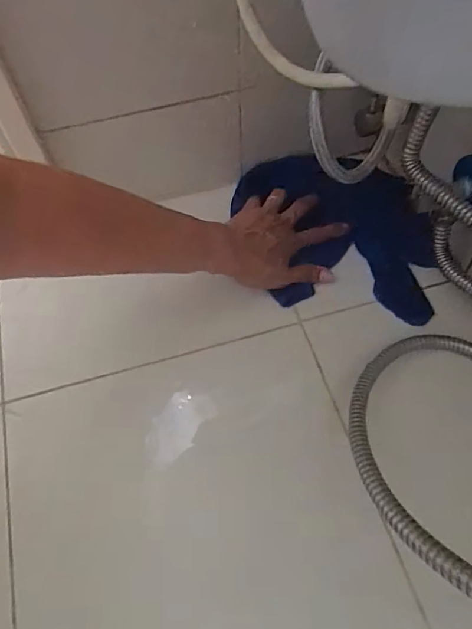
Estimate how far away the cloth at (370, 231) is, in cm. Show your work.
Endpoints: (230, 215), (428, 217)
Actual size ~ 21.4 cm
Size in the image = sqrt((428 - 230)**2 + (217 - 215)**2) = 198 px
Focal length ~ 470 px
Depth = focal length * actual size / size in the image = 470 * 21.4 / 198 = 50.8 cm
